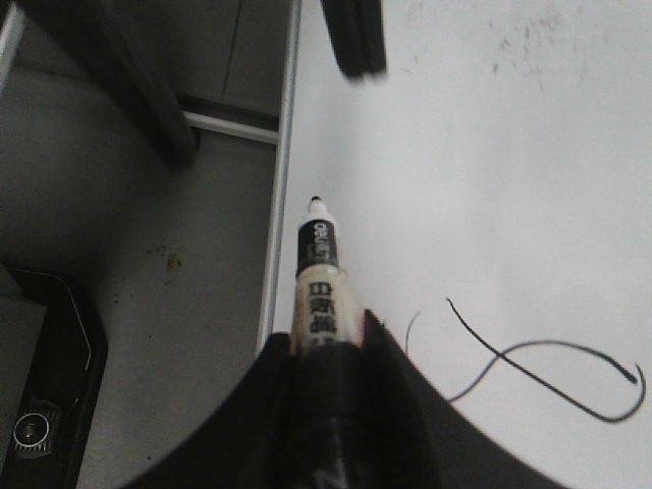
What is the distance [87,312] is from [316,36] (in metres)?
0.752

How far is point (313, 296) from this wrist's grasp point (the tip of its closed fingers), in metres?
0.024

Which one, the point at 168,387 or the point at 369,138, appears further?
the point at 168,387

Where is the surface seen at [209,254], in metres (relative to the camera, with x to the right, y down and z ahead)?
(-0.271, 0.051, 1.198)

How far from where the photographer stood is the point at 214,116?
1.256 meters

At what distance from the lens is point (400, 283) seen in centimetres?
37.5

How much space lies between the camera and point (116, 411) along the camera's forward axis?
103.3 cm

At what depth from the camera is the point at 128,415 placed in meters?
1.036

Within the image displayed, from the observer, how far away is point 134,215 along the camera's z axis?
1.180 metres

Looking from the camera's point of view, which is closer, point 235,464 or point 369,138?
point 235,464

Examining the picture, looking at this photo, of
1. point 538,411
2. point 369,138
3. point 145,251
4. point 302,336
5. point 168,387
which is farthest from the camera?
point 145,251

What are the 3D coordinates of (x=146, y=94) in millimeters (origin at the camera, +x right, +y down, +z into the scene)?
(-57, -45, 163)

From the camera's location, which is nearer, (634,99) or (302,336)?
(302,336)

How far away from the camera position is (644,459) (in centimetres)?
24.7

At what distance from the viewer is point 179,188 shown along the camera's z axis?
1231 mm

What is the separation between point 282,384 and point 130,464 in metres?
1.083

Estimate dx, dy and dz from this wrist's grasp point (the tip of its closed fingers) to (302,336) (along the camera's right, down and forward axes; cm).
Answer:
(-0.8, -0.7, 0.3)

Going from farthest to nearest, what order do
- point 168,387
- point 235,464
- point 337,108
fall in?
point 168,387
point 337,108
point 235,464

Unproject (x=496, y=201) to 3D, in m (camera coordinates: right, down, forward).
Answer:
(0.119, -0.021, 0.343)

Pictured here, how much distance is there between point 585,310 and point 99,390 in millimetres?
1003

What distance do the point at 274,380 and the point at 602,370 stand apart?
9.63 inches

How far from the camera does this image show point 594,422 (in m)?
0.266

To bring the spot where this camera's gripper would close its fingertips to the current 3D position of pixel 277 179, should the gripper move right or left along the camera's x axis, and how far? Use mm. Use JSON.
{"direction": "left", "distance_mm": 49}

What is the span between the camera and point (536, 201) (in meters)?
0.324

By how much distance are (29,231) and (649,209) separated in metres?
1.156

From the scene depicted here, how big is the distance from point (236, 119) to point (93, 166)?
35.7 centimetres

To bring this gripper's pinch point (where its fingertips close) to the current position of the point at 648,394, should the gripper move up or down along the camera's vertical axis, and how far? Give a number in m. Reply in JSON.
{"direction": "down", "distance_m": 0.050}
